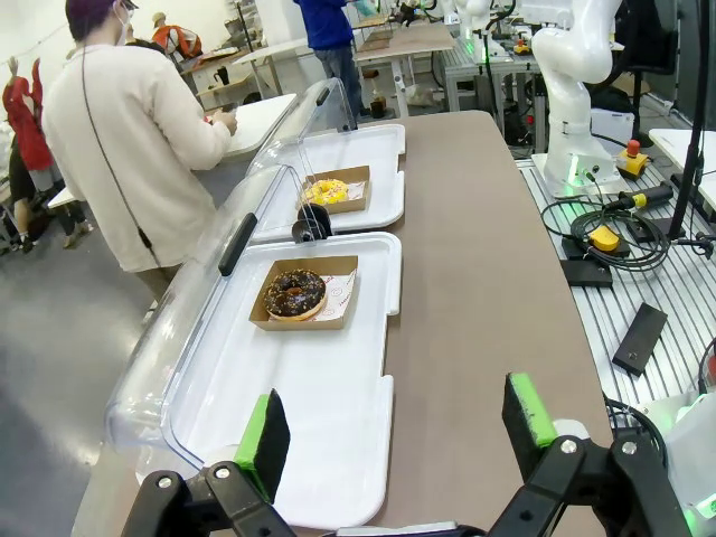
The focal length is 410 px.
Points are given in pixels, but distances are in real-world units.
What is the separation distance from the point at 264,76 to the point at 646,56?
342.9 cm

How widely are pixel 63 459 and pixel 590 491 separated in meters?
2.082

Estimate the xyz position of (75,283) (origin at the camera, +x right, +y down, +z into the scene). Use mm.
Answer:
(-2040, 67, 2443)

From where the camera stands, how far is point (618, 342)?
0.593m

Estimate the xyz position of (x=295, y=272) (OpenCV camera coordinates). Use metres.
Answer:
(-0.094, -0.003, 0.614)

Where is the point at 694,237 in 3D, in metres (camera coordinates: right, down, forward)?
(0.776, -0.084, 0.701)

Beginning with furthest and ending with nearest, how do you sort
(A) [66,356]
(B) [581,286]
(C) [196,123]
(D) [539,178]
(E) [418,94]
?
1. (E) [418,94]
2. (A) [66,356]
3. (D) [539,178]
4. (C) [196,123]
5. (B) [581,286]

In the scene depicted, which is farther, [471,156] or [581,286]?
[471,156]

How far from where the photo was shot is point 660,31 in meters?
1.809

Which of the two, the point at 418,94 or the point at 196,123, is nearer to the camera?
the point at 196,123

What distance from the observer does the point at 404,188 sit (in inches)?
31.51

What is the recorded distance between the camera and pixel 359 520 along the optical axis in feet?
1.087

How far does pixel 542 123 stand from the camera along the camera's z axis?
234.6cm

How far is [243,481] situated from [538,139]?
279.8 cm

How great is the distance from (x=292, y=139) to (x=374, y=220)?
0.196 meters

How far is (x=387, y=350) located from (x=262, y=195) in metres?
0.252

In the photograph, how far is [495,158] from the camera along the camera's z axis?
82.7 cm

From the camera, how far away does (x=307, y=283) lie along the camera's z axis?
591mm

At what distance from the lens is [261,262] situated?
27.12 inches

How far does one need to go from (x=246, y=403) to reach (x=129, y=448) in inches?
7.65

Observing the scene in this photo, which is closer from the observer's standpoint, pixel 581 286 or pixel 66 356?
pixel 581 286

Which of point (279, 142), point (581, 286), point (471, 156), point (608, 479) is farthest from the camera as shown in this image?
point (471, 156)

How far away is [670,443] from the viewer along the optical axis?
1.304ft
